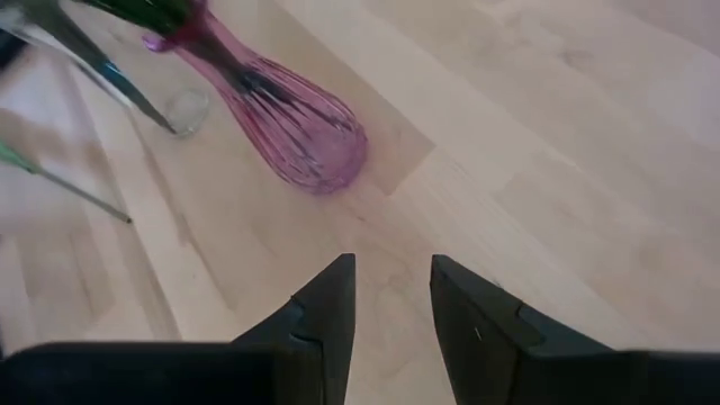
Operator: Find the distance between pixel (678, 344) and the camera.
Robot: 6.6 inches.
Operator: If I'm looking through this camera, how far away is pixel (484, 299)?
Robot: 3.0 inches.
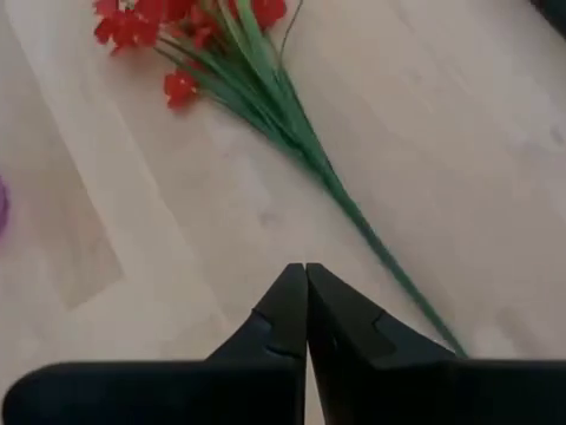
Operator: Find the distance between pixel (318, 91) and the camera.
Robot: 9.4 inches.
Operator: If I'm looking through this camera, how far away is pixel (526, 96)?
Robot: 8.6 inches.
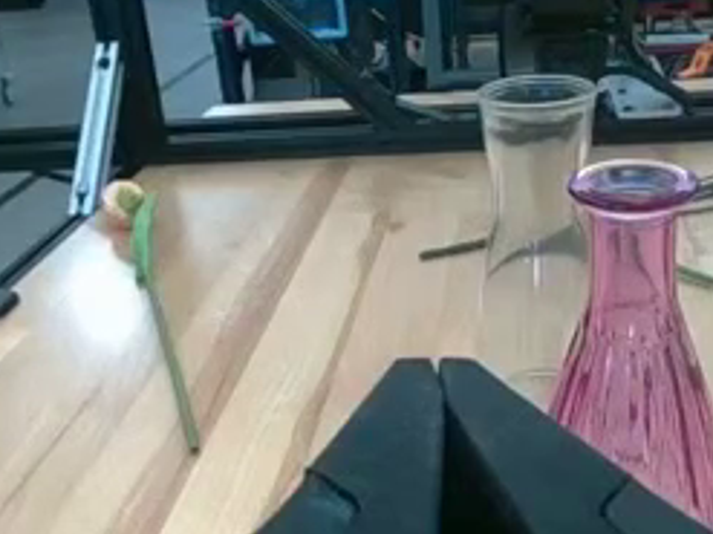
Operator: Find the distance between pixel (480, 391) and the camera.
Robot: 3.7 inches.
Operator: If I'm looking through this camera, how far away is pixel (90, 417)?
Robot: 17.3 inches.
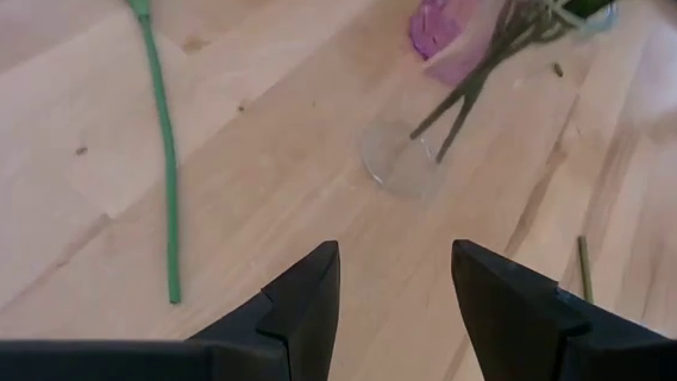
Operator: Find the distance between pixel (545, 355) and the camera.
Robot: 2.4 inches.
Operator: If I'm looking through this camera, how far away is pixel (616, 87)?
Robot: 15.0 inches.
